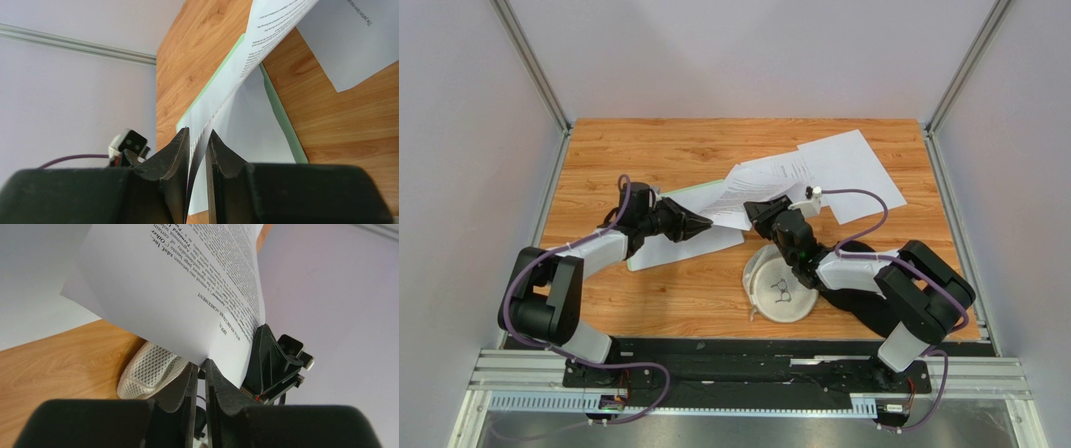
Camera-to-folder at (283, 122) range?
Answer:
23.6 centimeters
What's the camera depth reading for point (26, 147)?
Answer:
57.1 centimeters
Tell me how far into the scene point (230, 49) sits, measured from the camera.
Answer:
34.5 centimeters
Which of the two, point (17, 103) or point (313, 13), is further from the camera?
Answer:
point (17, 103)
